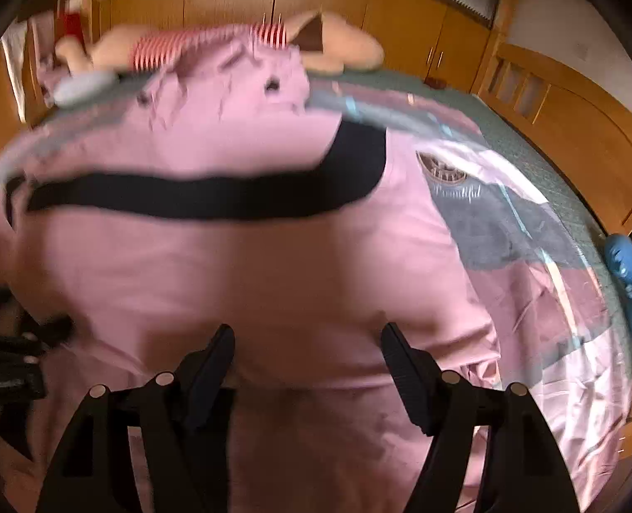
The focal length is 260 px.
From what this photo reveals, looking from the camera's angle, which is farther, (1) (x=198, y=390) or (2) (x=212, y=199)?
(2) (x=212, y=199)

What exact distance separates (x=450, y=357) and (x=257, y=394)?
0.331 ft

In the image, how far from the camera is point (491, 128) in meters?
0.624

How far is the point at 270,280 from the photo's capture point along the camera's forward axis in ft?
0.460

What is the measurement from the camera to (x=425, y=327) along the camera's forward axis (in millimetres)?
128

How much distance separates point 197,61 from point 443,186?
45.1cm

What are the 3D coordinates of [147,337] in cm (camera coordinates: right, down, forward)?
(-9.2, 4.4, 11.3)

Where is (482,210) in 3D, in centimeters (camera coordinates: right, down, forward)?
(21.1, -5.9, 27.0)

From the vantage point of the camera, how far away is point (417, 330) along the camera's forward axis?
0.417ft

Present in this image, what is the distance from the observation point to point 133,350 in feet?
0.351

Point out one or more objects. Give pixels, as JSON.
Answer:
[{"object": "blue soft toy", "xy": [624, 261]}, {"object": "long plush toy", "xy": [162, 50]}]

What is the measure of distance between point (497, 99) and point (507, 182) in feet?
3.185

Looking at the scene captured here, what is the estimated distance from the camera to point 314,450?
0.088m

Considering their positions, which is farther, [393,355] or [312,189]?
[312,189]

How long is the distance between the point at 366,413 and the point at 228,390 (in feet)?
0.215

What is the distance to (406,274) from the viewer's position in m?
0.150

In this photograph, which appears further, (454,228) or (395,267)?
(454,228)

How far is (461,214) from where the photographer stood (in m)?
0.254
